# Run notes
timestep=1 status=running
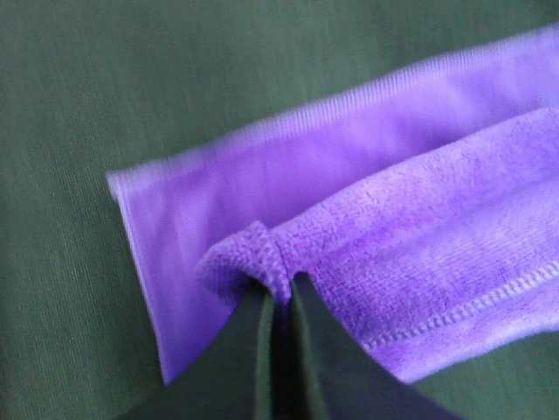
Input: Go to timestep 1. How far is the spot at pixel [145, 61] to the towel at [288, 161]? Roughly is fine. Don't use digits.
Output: Ten centimetres.
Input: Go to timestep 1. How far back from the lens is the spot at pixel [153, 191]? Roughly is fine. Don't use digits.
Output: Twenty-two centimetres.
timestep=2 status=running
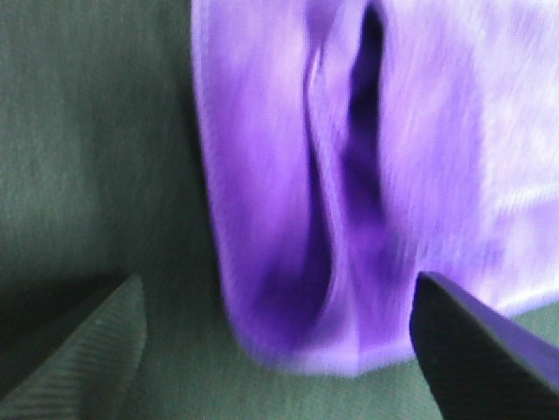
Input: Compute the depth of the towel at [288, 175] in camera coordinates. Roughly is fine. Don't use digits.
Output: Twelve centimetres.
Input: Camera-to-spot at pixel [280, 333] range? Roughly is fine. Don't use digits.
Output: Twelve centimetres.
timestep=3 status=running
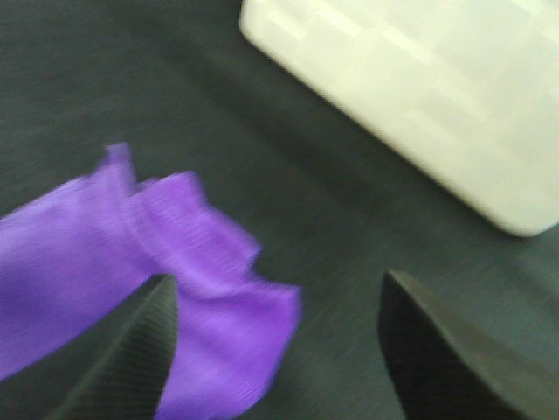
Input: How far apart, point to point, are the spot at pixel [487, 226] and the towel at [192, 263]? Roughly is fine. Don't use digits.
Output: Twenty-one centimetres.
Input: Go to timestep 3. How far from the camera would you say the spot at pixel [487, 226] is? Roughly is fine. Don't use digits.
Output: Thirty-one centimetres.
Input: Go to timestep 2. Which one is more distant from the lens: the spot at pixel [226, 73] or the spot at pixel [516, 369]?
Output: The spot at pixel [226, 73].
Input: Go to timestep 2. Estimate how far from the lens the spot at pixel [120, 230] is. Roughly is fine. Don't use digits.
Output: Eleven centimetres.
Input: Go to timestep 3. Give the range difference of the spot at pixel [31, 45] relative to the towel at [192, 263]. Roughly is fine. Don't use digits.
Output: Six centimetres.
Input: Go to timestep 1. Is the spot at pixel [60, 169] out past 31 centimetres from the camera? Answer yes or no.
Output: No.
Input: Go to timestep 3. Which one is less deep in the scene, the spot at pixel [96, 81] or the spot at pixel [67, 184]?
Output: The spot at pixel [67, 184].
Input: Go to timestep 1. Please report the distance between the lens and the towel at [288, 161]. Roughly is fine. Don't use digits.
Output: Twenty-three centimetres.
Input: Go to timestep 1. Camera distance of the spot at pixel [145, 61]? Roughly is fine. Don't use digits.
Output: Twenty-five centimetres.
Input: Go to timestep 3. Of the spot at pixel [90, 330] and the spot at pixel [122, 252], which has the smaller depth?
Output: The spot at pixel [90, 330].
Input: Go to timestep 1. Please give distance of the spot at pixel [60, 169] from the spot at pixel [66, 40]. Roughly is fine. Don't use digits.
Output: Eight centimetres.
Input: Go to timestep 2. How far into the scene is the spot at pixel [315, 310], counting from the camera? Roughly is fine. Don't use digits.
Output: Twelve centimetres.
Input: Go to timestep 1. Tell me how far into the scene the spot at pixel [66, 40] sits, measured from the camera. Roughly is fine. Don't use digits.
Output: Twenty-five centimetres.
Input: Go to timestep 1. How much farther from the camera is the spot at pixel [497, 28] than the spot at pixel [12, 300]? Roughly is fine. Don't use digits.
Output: Seven centimetres.
